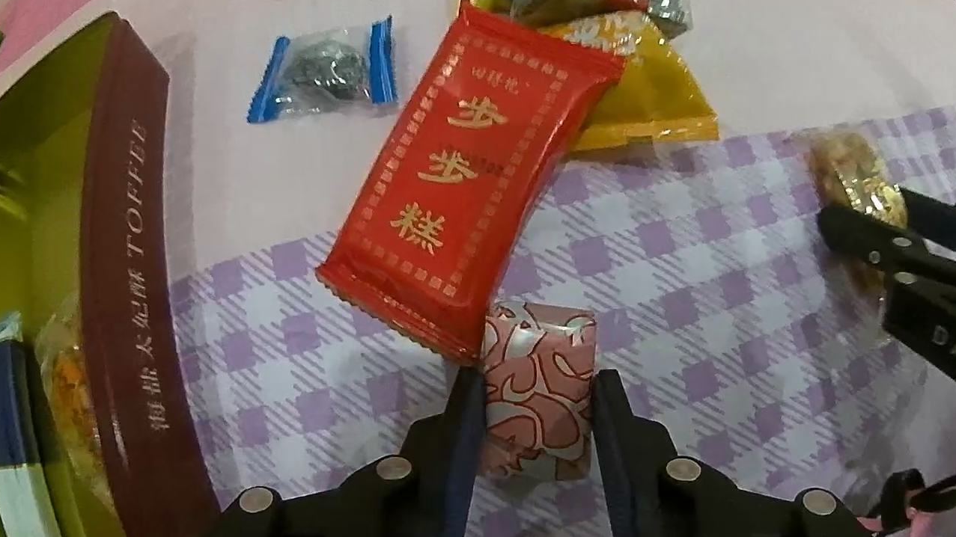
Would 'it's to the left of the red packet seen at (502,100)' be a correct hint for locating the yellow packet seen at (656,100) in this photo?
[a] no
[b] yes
[a]
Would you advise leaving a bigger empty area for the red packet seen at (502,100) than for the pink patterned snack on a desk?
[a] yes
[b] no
[a]
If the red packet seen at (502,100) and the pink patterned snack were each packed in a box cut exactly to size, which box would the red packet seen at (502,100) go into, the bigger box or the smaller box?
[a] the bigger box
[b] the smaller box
[a]
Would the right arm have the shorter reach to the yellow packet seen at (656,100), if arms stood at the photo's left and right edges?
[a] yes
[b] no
[a]
